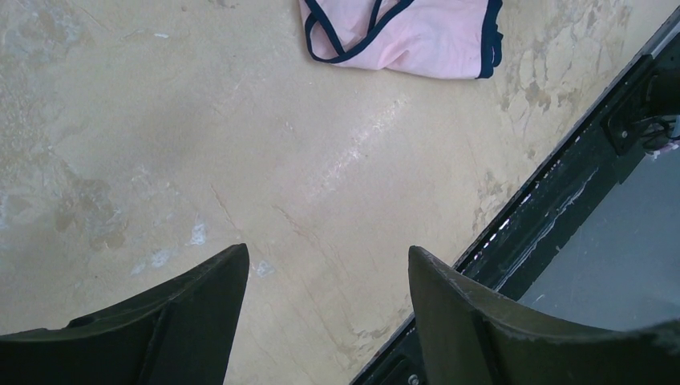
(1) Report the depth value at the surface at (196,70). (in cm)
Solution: about 27.6 centimeters
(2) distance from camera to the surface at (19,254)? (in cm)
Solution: about 25.5 centimeters
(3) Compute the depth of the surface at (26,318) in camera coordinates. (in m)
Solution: about 0.265 meters
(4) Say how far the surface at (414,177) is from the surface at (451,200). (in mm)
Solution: about 60 millimeters
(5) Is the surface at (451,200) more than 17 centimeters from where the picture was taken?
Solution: yes
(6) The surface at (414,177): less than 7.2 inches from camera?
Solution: no
